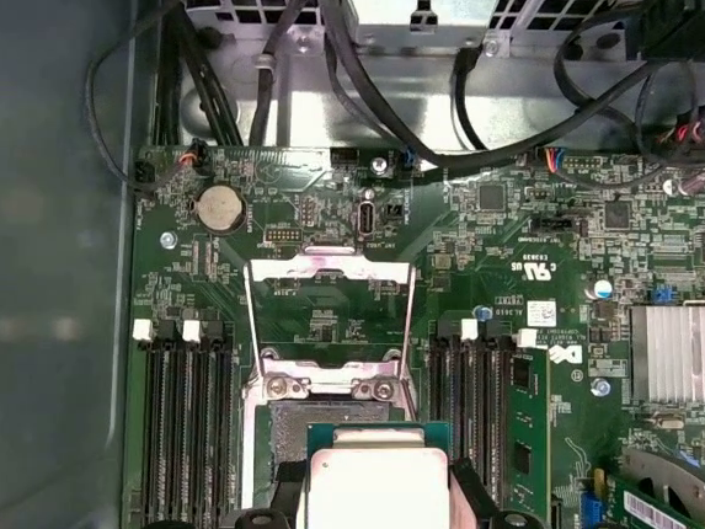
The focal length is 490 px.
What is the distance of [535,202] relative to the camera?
225mm

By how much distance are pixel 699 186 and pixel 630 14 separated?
84mm

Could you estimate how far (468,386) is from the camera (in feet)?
0.69

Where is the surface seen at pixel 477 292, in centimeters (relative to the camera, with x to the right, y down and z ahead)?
(5.6, 1.3, 22.0)

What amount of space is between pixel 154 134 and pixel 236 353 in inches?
4.51

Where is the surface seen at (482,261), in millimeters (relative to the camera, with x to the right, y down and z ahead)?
(59, -1, 222)

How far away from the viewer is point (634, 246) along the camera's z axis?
0.733 ft

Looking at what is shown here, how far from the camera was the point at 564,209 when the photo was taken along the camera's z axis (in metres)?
0.23

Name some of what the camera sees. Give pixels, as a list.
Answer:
- cpu cover (327, 265)

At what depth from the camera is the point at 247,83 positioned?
0.811 feet

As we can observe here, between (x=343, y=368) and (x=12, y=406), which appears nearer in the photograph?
(x=12, y=406)

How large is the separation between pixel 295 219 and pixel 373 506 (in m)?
0.13

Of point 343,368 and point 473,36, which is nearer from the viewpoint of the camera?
point 473,36

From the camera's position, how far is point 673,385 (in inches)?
8.14

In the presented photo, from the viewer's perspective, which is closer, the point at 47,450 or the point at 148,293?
the point at 47,450

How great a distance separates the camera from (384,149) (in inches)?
8.95

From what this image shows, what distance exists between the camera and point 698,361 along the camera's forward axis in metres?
0.21

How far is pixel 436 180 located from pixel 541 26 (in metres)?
0.09
